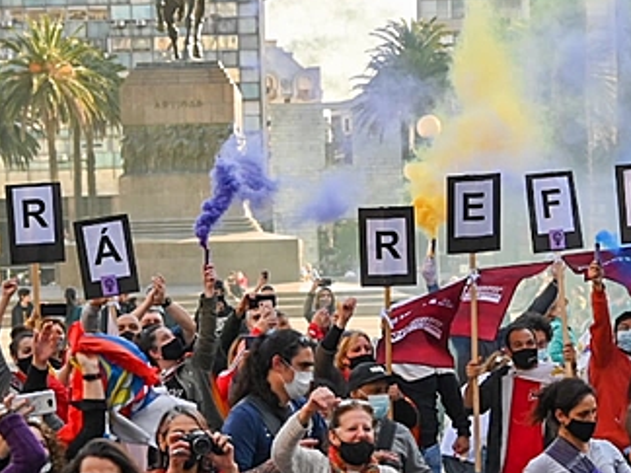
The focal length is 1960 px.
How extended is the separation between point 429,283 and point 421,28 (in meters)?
58.3

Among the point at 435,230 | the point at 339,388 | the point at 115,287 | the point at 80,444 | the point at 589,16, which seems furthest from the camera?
the point at 589,16

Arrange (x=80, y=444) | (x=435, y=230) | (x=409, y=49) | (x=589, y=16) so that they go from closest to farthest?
1. (x=80, y=444)
2. (x=435, y=230)
3. (x=589, y=16)
4. (x=409, y=49)

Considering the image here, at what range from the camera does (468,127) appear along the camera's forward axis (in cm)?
4036

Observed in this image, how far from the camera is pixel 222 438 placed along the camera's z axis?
5894 mm

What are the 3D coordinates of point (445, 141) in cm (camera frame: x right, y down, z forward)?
(267, -197, 4042)

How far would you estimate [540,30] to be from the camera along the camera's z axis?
38.3m

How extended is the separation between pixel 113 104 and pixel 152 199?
129 feet

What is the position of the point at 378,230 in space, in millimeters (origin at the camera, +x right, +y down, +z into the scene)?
(376, -35, 11639)

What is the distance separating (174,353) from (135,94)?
28.6 metres

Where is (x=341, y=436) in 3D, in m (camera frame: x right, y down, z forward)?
(0.08, 0.63, 6.17)

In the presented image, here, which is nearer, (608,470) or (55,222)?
(608,470)

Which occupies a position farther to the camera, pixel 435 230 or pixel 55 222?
pixel 435 230

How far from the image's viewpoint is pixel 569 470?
7232 millimetres

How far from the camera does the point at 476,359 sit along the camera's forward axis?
995cm

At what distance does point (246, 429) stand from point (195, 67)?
3290 centimetres

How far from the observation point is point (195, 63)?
39914 millimetres

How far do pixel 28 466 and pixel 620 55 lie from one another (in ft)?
97.2

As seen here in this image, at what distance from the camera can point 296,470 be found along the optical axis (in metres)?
6.17

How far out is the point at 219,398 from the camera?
33.5 feet

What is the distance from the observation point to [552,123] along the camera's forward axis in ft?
131

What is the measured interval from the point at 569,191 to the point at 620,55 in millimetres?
22709

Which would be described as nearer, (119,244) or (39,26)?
(119,244)
